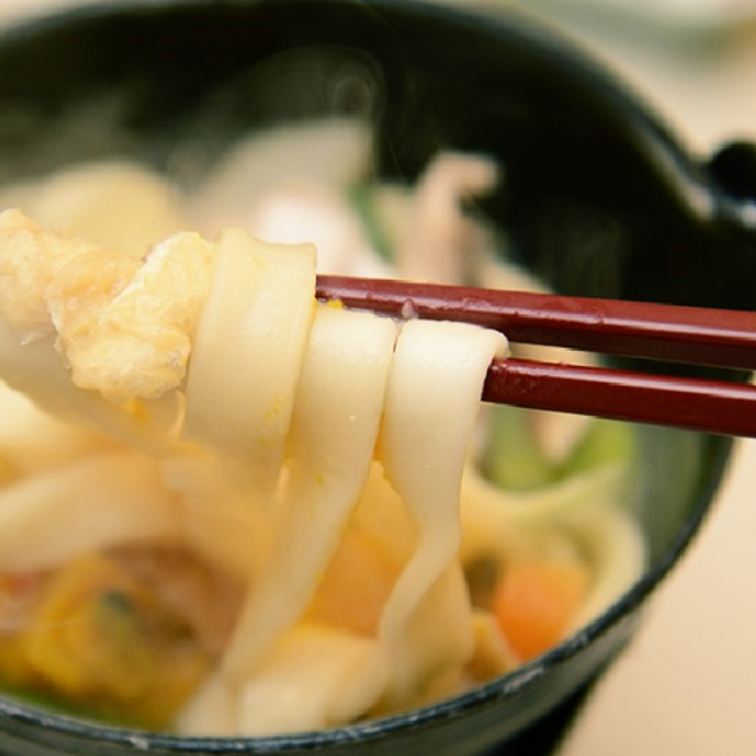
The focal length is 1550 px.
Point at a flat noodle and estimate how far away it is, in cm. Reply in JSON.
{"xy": [431, 490], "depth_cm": 20.7}
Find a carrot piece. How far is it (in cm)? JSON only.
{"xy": [537, 604], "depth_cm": 25.5}
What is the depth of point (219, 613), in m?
0.244
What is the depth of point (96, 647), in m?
0.240
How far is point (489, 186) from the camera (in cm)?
31.4
